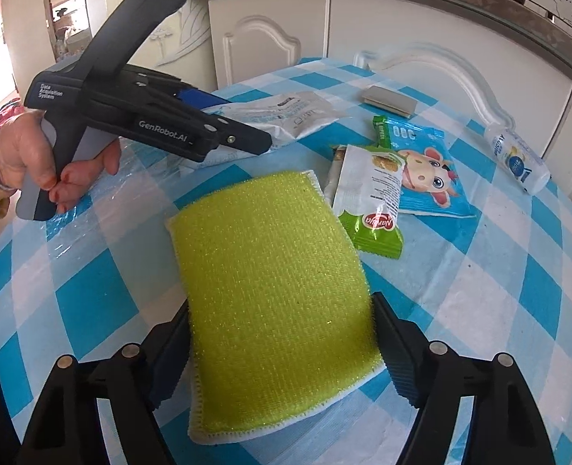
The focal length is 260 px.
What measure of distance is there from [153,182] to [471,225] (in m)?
0.246

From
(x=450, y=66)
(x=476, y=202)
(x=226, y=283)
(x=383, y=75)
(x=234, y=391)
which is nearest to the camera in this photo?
(x=234, y=391)

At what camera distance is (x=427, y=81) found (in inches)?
11.64

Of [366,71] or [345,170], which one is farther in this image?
[366,71]

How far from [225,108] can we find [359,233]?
0.154 meters

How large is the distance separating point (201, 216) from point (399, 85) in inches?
14.50

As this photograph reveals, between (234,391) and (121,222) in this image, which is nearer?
(234,391)

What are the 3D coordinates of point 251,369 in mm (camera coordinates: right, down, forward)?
(-13, 51, 85)

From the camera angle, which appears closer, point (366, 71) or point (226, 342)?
point (226, 342)

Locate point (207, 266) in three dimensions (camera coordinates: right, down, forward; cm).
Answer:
(-3.4, 1.5, 10.7)

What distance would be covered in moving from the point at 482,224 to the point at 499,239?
0.019 m

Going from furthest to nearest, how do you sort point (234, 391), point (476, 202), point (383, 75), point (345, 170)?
point (383, 75) → point (476, 202) → point (345, 170) → point (234, 391)

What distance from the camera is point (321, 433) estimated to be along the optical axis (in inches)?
3.34

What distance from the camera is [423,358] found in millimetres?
66

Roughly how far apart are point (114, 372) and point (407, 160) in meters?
0.210

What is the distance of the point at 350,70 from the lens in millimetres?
348

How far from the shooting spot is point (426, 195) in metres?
0.156

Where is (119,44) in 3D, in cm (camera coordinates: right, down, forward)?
(-8.7, -9.8, 8.3)

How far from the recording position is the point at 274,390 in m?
0.081

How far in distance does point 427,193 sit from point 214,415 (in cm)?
18.0

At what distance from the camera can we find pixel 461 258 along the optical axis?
5.43 inches

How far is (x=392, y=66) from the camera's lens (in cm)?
32.1

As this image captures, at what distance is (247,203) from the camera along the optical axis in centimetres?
12.4
